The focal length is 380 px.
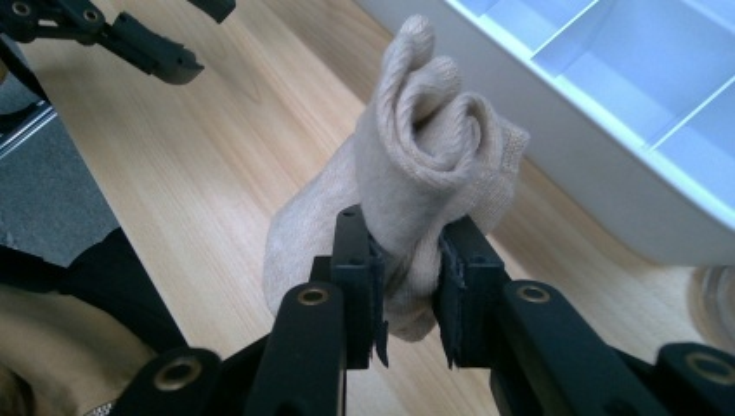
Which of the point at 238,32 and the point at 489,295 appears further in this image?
the point at 238,32

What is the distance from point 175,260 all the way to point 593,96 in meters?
0.268

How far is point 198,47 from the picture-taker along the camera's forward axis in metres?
0.276

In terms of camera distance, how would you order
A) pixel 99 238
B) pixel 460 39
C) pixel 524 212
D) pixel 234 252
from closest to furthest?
1. pixel 460 39
2. pixel 524 212
3. pixel 234 252
4. pixel 99 238

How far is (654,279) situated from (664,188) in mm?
86

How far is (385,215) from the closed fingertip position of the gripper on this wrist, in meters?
0.029

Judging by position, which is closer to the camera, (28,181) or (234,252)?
(234,252)

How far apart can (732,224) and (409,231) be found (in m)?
0.107

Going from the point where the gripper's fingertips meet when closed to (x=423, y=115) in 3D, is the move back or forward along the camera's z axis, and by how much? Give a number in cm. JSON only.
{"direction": "back", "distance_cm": 3.1}

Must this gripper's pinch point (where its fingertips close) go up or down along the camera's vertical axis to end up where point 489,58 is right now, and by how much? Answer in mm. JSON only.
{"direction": "up", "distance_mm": 70}

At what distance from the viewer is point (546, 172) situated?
0.661ft

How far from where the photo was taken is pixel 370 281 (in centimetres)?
7.3

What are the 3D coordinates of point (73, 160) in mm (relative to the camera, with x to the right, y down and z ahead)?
(-890, -144, 1135)

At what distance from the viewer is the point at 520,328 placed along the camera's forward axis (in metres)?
0.060

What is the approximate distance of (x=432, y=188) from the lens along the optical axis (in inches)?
3.02

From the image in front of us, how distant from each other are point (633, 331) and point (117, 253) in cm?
38.7

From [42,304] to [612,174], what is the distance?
396mm

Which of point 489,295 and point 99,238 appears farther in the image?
point 99,238

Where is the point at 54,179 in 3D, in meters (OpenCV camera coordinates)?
(-0.945, -0.086, 1.131)

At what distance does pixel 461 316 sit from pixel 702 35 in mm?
181

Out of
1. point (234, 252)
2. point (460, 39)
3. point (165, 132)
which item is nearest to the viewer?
point (460, 39)

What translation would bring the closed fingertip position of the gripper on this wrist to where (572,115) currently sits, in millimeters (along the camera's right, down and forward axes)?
(67, -41, 26)

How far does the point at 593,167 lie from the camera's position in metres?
0.155

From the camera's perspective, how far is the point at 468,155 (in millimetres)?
79

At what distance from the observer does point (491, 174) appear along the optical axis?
85mm

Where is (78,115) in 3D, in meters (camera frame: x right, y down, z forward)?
(-0.217, -0.070, 0.282)

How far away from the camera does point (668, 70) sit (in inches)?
7.27
